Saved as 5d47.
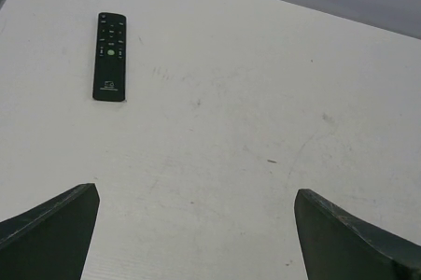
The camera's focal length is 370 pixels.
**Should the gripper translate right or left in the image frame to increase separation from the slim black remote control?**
right

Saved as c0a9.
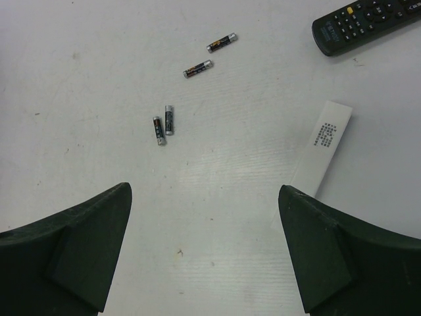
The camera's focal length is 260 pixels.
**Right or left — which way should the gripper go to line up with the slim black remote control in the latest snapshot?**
right

